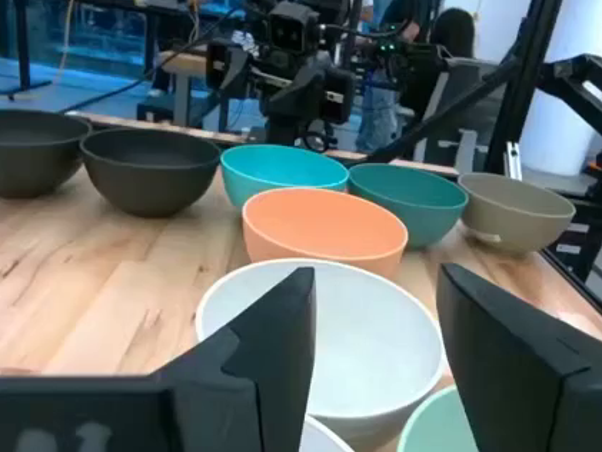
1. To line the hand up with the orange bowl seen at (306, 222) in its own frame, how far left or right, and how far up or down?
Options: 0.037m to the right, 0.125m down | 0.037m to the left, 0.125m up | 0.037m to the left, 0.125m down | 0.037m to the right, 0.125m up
0.037m to the left, 0.125m down
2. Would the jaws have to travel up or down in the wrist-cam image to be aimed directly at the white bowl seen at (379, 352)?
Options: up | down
down
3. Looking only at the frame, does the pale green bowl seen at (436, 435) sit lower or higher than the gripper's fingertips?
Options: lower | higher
lower
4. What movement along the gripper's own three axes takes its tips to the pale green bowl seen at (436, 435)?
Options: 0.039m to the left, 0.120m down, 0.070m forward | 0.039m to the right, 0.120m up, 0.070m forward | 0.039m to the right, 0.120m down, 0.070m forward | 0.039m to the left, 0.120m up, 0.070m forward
0.039m to the right, 0.120m down, 0.070m forward
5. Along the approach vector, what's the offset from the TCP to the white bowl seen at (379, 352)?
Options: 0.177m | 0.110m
0.177m
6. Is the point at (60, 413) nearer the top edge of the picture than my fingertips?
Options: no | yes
no
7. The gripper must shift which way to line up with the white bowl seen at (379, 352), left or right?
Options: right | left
right
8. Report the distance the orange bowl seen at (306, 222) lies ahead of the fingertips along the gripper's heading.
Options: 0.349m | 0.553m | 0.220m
0.349m
